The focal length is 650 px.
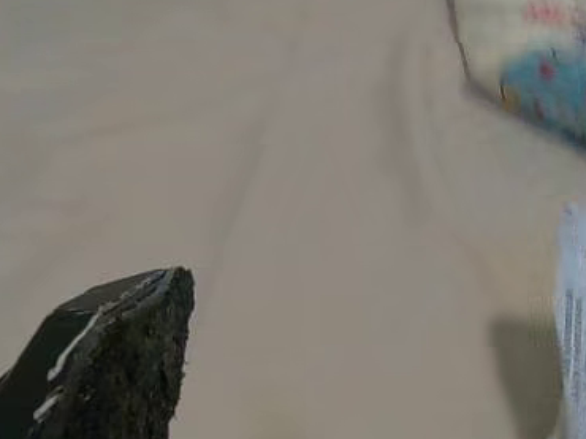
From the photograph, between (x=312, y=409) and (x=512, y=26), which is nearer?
(x=312, y=409)

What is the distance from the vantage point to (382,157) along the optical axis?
49.2 cm

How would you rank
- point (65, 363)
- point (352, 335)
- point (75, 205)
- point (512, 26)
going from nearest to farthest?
point (65, 363) < point (352, 335) < point (75, 205) < point (512, 26)

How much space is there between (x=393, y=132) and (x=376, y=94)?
6.8 cm

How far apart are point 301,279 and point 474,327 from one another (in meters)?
0.10

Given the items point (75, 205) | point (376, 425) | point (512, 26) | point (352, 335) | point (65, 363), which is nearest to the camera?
point (65, 363)

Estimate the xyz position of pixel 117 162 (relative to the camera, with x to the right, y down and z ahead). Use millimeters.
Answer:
(-125, -41, 477)

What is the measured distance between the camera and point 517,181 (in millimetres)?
466

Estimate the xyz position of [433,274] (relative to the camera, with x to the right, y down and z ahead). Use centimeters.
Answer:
(8.3, 3.3, 38.4)

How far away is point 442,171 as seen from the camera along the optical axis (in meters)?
0.48

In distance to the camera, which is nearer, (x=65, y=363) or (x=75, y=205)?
(x=65, y=363)

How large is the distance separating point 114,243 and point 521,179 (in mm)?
286

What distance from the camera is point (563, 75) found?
0.48m

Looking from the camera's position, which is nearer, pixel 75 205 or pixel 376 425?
pixel 376 425

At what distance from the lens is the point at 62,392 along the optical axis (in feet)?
0.22

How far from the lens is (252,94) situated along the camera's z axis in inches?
22.53

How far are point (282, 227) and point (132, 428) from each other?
0.34 m

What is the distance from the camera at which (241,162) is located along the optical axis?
48.4 cm

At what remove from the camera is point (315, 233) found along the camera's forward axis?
0.42m

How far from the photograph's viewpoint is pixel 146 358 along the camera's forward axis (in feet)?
0.29

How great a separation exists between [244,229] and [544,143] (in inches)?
10.06

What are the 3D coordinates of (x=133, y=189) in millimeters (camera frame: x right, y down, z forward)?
(-108, -20, 451)
